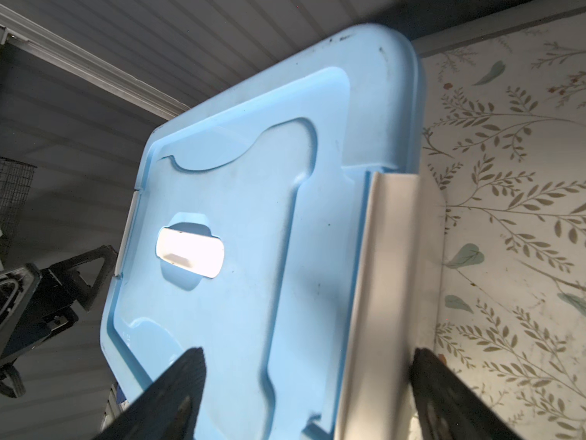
Give me the depth of the spot at pixel (355, 87). Give it in centimetres. -> 11.2 cm
How far into the scene is the spot at pixel (484, 44), counting from the camera, in centimetres? -> 24.3 cm
Would you say the spot at pixel (500, 252) lies more than 30 cm from where the camera is? Return a boolean. -> false
Which has the larger depth value, the spot at pixel (354, 221) or the spot at pixel (278, 262)? -> the spot at pixel (278, 262)
Work out how far the spot at pixel (132, 230) is from the camera's viewpoint. Give it in centimetres. -> 30.3 cm
How far into the scene is the spot at pixel (146, 61), counting from the camera, in centimetres? -> 57.0 cm
How distant is the spot at pixel (132, 230) from the spot at pixel (355, 87), in centimetres? -> 28.9 cm
